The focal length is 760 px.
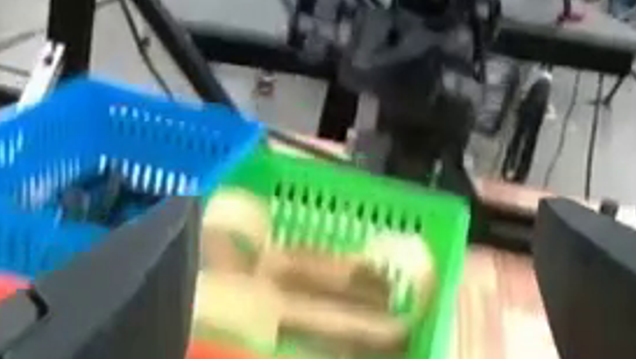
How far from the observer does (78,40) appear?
0.738 meters

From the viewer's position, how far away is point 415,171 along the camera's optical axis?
2.441 ft

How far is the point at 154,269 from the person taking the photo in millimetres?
83

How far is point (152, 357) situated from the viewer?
85 mm

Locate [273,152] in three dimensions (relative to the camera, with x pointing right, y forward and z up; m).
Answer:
(-0.023, 0.384, 0.014)

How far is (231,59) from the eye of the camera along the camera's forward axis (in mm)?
1091

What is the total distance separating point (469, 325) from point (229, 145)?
31.7cm

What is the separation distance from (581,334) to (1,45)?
3.867 meters

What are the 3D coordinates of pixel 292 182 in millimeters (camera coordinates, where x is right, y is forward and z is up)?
(-13, 376, -1)

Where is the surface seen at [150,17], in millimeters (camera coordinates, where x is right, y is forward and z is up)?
(-163, 721, 158)

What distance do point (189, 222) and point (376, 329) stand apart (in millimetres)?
184

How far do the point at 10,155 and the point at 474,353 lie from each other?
0.388m

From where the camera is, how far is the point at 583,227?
0.309 ft

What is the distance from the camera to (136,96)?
415 millimetres

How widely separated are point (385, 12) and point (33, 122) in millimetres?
286

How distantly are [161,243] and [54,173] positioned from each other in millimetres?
328

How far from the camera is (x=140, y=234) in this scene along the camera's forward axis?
91mm

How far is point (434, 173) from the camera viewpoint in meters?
0.767
